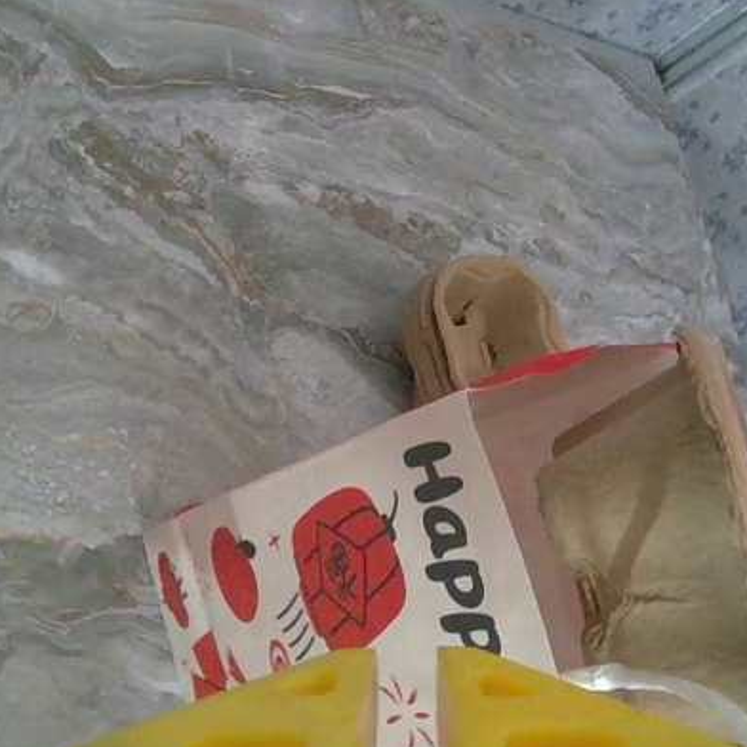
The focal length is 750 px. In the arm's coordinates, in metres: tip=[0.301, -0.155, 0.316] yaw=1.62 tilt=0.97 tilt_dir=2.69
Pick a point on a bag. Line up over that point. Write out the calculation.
Bag: pixel (401, 544)
Where the gripper would land: (14, 685)
Offset right in the picture ≈ 0.049 m
Offset up in the picture ≈ 0.034 m
Picture right, in the arm's axes = (cos(yaw), sin(yaw)) = (cos(1.62), sin(1.62)) = (-0.049, 0.999)
Picture up, in the arm's axes = (-sin(yaw), cos(yaw)) = (-0.999, -0.049)
Move = offset right · picture right + offset up · picture up = 0.049 · (-0.049, 0.999) + 0.034 · (-0.999, -0.049) = (-0.036, 0.047) m
Target = tip + move = (0.301, -0.155) + (-0.036, 0.047) = (0.265, -0.108) m
Distance to move = √((-0.036)² + 0.047²) = 0.059 m
Already lined up (within 0.02 m)? 0.059 ≥ 0.02, so no
